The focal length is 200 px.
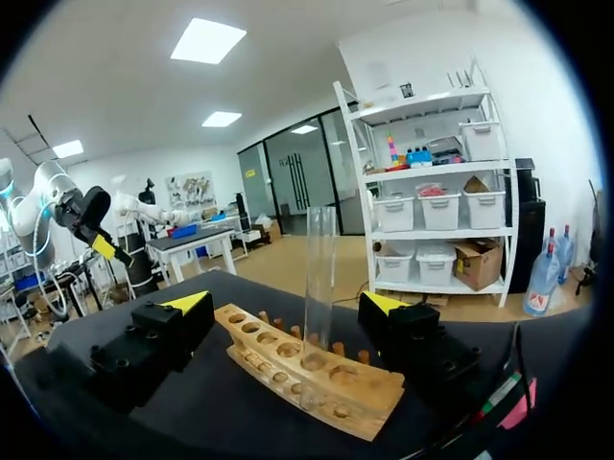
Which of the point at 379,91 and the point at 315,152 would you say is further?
the point at 315,152

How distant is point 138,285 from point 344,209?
3.136 metres

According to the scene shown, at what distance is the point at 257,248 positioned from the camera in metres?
3.733

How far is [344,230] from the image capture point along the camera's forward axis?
136.19 inches

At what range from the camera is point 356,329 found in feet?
0.903

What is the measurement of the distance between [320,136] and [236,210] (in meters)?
2.330

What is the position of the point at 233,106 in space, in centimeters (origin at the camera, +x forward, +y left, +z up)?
(313.4, 104.9, 209.6)

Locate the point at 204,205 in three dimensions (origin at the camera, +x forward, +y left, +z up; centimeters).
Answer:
(446.4, 204.1, 40.3)

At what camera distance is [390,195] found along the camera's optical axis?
1.572 metres

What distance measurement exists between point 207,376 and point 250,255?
3.269 meters

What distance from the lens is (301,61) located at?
206.7 cm

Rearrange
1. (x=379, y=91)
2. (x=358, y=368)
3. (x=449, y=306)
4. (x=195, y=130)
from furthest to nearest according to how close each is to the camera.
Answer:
(x=195, y=130)
(x=379, y=91)
(x=449, y=306)
(x=358, y=368)

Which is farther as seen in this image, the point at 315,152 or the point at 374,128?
the point at 315,152

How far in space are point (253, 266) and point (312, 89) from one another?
3072mm

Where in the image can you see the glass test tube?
[319, 277]

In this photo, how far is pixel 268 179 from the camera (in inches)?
169.87

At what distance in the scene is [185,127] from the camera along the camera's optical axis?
3.397m

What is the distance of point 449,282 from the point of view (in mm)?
1063
